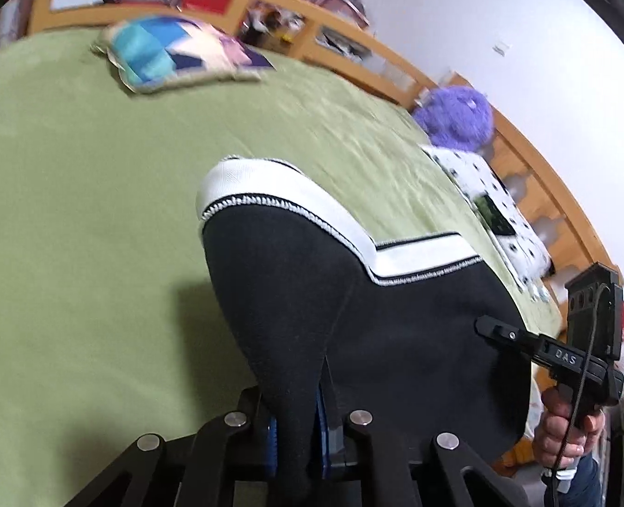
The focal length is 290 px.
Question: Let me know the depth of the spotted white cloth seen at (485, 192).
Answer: roughly 93.8 centimeters

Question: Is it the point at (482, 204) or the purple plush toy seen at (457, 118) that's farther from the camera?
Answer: the purple plush toy seen at (457, 118)

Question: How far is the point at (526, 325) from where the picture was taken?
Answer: roughly 62.2 centimeters

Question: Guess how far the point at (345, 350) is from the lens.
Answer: roughly 14.9 centimeters

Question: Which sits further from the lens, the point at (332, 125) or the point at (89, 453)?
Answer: the point at (332, 125)

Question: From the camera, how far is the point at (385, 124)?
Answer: roughly 95.0 centimeters

